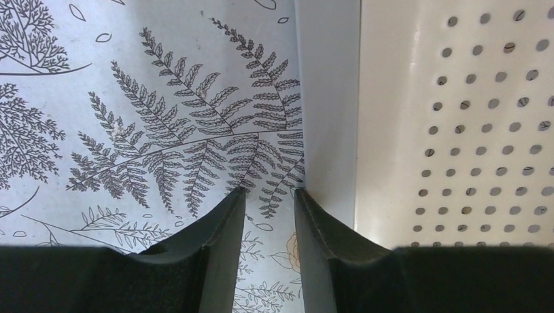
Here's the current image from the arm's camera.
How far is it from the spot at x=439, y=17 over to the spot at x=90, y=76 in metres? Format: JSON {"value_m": 0.148}
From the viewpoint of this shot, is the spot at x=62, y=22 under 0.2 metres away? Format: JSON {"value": true}
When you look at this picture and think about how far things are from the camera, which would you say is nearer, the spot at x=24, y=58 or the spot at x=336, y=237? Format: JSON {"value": "spot at x=336, y=237"}
